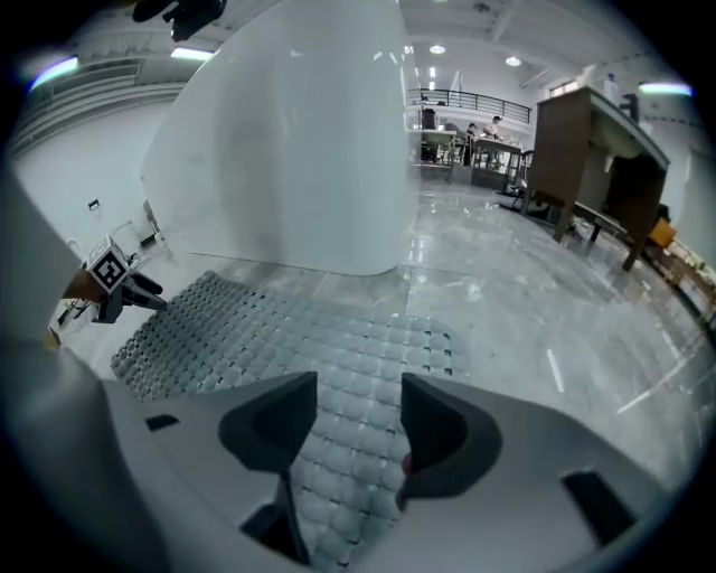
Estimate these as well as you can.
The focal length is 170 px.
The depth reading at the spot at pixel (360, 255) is 12.4 inches.
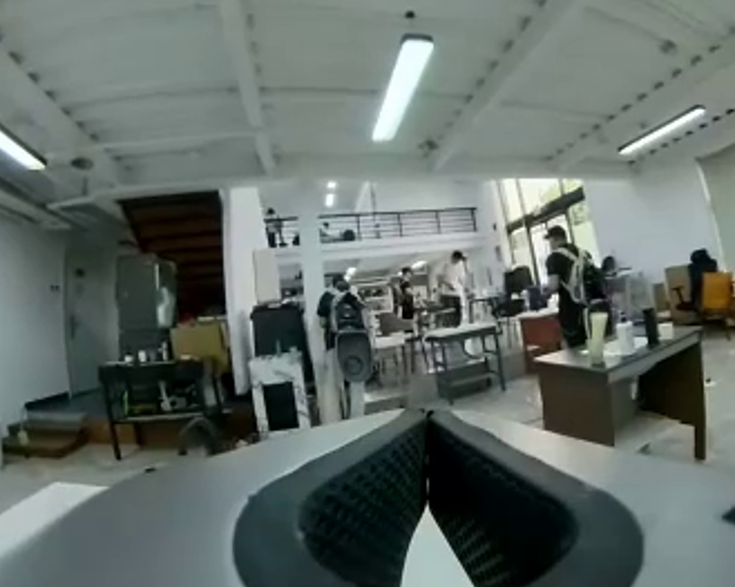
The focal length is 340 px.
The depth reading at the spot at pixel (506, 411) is 111.2 inches.
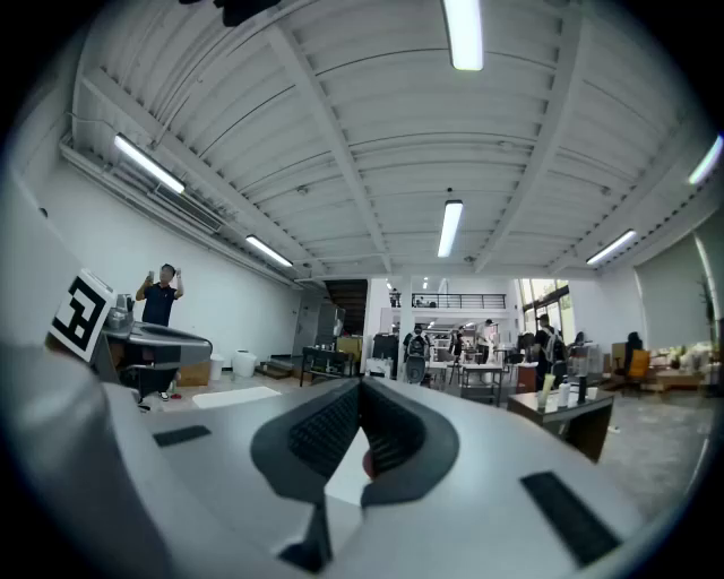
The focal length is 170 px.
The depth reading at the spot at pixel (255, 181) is 66.4 inches.
